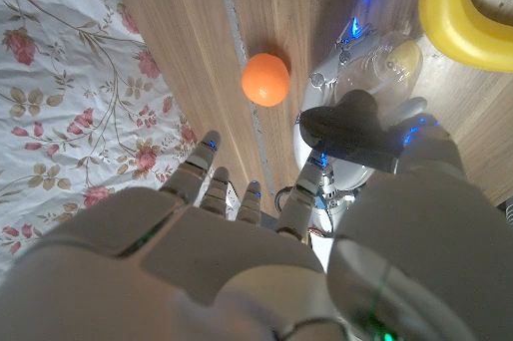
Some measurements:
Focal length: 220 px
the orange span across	7.3 cm
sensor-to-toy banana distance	20.3 cm
